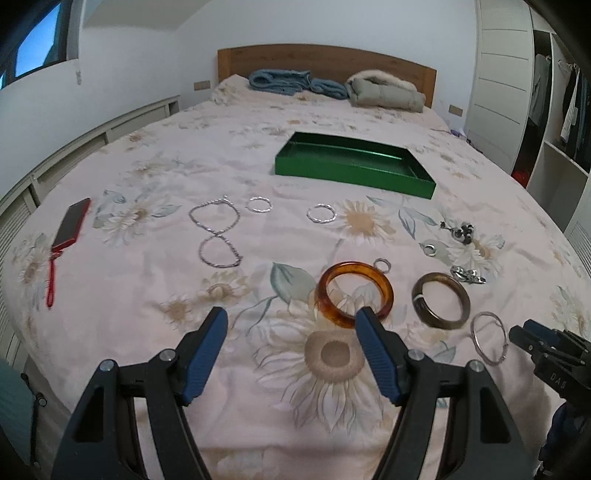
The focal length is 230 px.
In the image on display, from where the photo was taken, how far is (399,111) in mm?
1167

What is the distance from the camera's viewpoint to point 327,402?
0.475 feet

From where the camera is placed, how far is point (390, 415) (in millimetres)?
132

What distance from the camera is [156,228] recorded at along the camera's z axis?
0.290 meters

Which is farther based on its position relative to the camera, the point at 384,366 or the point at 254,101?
the point at 254,101

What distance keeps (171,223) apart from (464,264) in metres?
0.419

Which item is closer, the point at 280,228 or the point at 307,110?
the point at 280,228

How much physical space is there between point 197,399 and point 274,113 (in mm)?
1039

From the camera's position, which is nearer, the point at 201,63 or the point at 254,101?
the point at 254,101

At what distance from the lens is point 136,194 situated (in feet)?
1.205

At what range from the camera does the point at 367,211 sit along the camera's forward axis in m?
0.318

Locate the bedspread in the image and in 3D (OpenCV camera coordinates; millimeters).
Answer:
(147, 280), at (-169, 37, 224)

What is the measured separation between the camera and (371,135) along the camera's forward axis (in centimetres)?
67.6

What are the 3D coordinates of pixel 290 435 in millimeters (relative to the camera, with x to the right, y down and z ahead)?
(-2, 140, 128)

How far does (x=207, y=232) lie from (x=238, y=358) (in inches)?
6.71

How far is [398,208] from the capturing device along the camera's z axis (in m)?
0.332

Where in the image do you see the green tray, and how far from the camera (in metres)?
[354, 173], 0.365 metres

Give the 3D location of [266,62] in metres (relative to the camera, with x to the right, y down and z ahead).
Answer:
(-0.213, -1.510, 1.379)

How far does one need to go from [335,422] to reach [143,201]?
0.434 metres
